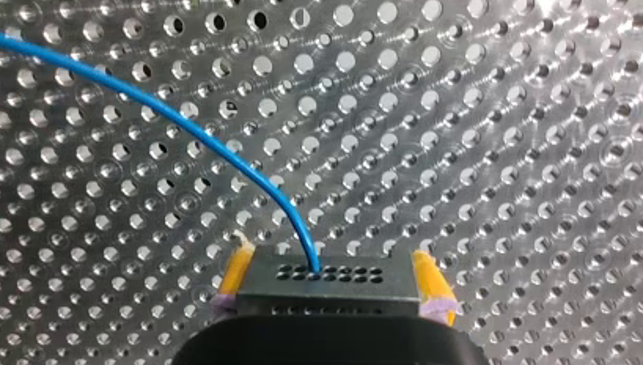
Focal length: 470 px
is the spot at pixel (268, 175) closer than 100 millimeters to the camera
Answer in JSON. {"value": false}
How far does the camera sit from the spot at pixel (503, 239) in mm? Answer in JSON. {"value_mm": 254}
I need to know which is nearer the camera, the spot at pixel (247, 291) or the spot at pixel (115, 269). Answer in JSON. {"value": "spot at pixel (247, 291)"}
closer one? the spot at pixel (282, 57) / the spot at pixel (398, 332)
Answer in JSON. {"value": "spot at pixel (398, 332)"}
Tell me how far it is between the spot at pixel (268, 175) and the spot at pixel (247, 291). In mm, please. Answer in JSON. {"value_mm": 142}
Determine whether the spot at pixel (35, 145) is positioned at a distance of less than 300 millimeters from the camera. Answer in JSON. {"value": true}
